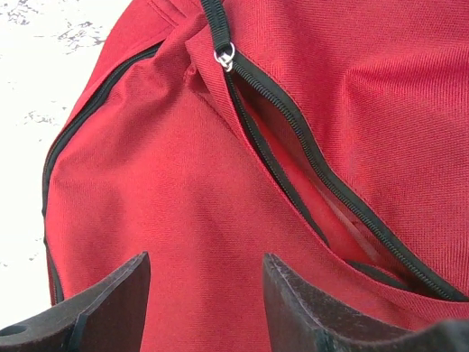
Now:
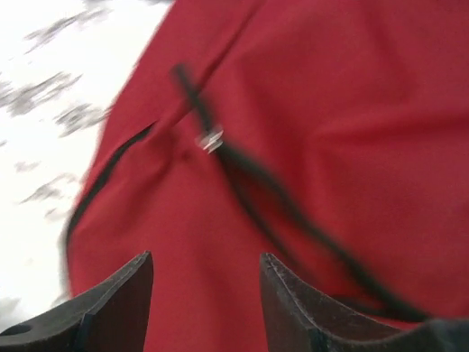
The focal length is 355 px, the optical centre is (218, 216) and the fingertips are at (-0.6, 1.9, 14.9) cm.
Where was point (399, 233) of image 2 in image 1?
[439, 191]
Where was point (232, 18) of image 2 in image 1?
out of view
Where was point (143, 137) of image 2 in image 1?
[147, 56]
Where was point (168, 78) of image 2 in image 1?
out of view
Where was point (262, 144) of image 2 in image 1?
[286, 73]
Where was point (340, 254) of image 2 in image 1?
[362, 218]
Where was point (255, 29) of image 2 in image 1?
out of view
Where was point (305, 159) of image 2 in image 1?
[337, 99]
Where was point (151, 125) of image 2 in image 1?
[157, 44]
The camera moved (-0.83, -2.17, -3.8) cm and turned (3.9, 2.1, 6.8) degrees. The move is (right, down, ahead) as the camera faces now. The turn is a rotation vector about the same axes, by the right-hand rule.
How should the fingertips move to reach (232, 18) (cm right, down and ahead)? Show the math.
Same point in image 1: out of view, so can't triangulate
Estimated depth ~ 26.1 cm
Right of the camera = (x - centre x) * depth / focal length = (232 - 218) * 26.1 / 355 = 1.0 cm
Down from the camera = (y - centre y) * depth / focal length = (18 - 216) * 26.1 / 355 = -14.6 cm
From the fingertips = (right, down, depth) - fingertips = (1.0, -14.6, 26.1) - (-0.6, 1.9, 14.9) = (1.6, -16.5, 11.2) cm
Between the fingers? no
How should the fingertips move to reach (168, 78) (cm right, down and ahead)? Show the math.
Same point in image 1: out of view, so can't triangulate
Estimated depth ~ 27.4 cm
Right of the camera = (x - centre x) * depth / focal length = (168 - 218) * 27.4 / 355 = -3.9 cm
Down from the camera = (y - centre y) * depth / focal length = (78 - 216) * 27.4 / 355 = -10.7 cm
From the fingertips = (right, down, depth) - fingertips = (-3.9, -10.7, 27.4) - (-0.6, 1.9, 14.9) = (-3.3, -12.6, 12.5) cm
Between the fingers? no
